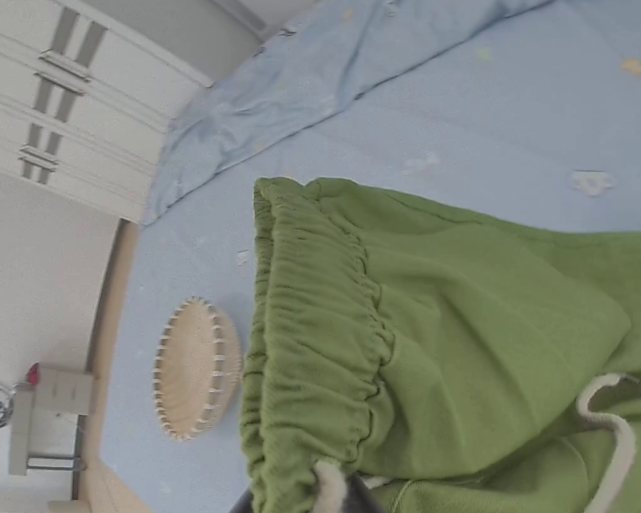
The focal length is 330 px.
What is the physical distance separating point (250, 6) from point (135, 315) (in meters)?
1.473

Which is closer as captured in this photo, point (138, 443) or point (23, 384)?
point (138, 443)

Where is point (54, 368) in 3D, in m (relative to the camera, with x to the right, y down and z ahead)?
(-2.570, 1.013, 2.430)

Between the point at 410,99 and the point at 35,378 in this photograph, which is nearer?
the point at 410,99

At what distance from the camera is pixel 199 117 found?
3.424 feet

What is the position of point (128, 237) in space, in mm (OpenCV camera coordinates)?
(-2098, -250, 3249)

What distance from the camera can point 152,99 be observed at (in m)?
1.267

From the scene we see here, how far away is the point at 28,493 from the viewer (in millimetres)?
1846

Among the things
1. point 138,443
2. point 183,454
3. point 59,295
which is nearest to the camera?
point 183,454

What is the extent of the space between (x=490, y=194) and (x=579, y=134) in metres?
0.136

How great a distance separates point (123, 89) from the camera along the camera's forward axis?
1.198 metres

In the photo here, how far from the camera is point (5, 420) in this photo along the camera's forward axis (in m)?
1.966

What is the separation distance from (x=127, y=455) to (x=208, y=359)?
1.733 ft

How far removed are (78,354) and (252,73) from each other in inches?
126.60

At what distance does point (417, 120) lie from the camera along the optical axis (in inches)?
19.70

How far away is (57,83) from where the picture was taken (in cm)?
109.7

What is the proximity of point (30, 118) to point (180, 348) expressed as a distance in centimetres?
158.7

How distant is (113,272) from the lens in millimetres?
3172

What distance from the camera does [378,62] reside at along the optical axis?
567 millimetres

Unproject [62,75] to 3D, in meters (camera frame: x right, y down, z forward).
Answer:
(-1.059, -0.810, 1.065)

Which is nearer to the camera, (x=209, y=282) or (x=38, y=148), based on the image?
(x=209, y=282)

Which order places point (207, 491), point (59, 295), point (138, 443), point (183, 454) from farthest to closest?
point (59, 295)
point (138, 443)
point (183, 454)
point (207, 491)

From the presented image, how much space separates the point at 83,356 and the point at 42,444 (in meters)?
0.990
